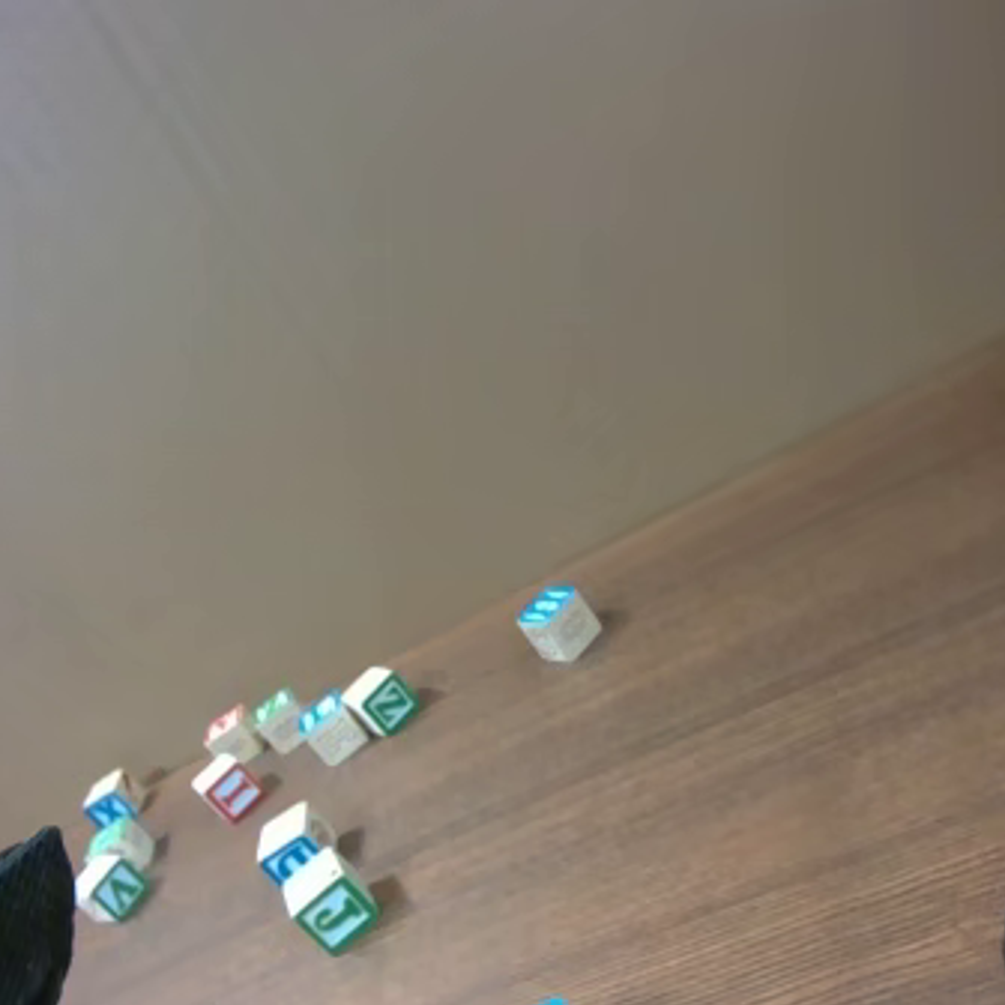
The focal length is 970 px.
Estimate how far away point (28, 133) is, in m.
0.557
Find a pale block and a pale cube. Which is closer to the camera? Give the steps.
Pale block: pixel (294, 836), depth ≈ 49.4 cm
Pale cube: pixel (333, 734), depth ≈ 60.1 cm
Comparison: 49.4 < 60.1
Answer: pale block
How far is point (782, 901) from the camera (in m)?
0.324
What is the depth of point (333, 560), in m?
0.672
